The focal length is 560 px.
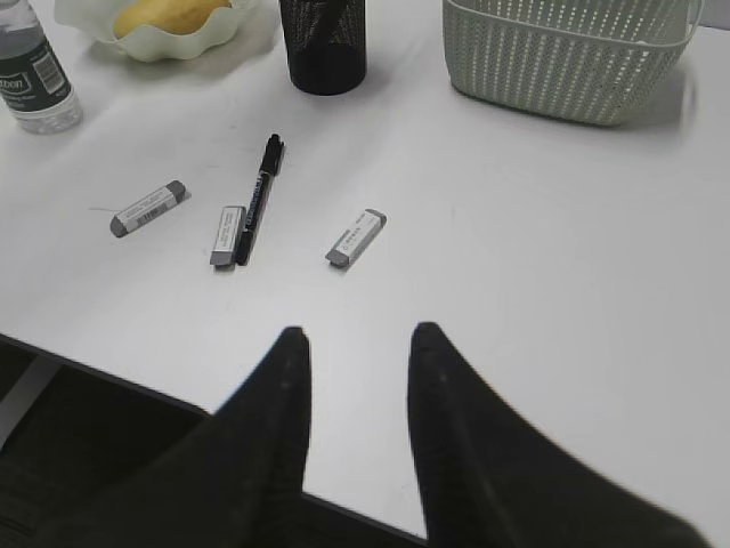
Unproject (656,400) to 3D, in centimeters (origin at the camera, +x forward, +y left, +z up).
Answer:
(34.0, -17.4, -8.8)

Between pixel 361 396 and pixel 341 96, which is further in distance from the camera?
pixel 341 96

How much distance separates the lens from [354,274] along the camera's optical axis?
0.40 meters

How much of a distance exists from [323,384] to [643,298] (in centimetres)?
22.4

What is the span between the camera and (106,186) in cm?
46.5

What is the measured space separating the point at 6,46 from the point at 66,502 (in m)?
0.95

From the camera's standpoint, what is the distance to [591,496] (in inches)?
2.50

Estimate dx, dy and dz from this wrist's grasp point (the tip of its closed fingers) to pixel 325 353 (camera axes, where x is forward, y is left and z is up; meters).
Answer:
(0.244, 0.026, -0.040)

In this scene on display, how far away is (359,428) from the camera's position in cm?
33.5

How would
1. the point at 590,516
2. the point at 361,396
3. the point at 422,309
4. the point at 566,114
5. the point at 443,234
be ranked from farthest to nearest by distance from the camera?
1. the point at 566,114
2. the point at 443,234
3. the point at 422,309
4. the point at 361,396
5. the point at 590,516

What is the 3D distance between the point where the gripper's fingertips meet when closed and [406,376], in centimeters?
24.0

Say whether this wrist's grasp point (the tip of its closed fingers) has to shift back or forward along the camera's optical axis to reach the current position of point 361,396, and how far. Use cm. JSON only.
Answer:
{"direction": "forward", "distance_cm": 22.6}

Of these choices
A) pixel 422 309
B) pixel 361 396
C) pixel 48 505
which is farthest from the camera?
pixel 48 505

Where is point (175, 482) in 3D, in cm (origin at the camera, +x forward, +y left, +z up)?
(6.6, 2.3, -2.7)

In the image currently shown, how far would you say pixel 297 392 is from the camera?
0.10m

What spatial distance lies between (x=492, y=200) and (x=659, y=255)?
0.412 feet

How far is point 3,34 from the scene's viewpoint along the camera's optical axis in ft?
1.43

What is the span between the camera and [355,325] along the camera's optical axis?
0.38 metres

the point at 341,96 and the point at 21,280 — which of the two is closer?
the point at 21,280

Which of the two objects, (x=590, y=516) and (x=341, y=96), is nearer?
(x=590, y=516)

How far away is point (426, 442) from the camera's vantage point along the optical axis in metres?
0.10

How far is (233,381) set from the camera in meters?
0.36

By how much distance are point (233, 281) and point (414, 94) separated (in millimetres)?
254

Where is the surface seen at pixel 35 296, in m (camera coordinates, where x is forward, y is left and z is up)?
(0.402, 0.236, -0.031)

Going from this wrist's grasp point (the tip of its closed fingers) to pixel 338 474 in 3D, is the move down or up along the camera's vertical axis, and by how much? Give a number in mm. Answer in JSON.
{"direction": "down", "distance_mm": 100}

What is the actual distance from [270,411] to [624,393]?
31.6 cm

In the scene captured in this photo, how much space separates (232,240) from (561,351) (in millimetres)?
241
